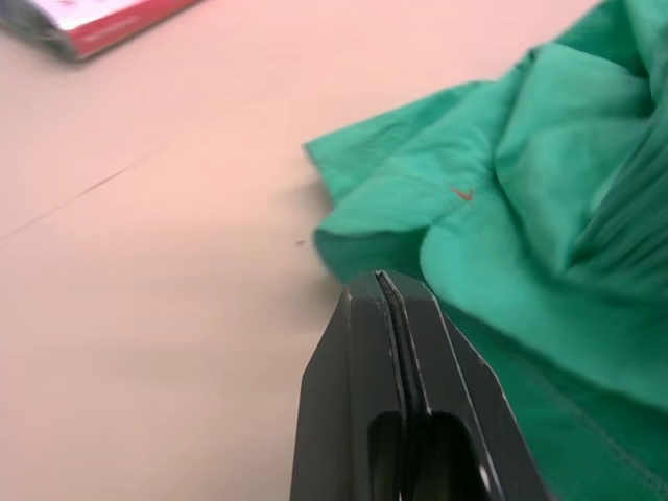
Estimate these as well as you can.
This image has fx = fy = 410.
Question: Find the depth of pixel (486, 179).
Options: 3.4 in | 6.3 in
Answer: 6.3 in

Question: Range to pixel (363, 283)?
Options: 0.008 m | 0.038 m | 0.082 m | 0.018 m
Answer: 0.082 m

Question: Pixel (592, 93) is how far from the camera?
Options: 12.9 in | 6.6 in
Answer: 6.6 in

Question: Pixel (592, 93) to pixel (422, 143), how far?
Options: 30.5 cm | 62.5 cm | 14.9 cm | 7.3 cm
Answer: 7.3 cm

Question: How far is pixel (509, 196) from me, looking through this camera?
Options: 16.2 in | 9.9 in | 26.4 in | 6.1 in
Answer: 6.1 in

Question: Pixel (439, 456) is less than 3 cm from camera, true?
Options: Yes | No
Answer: No

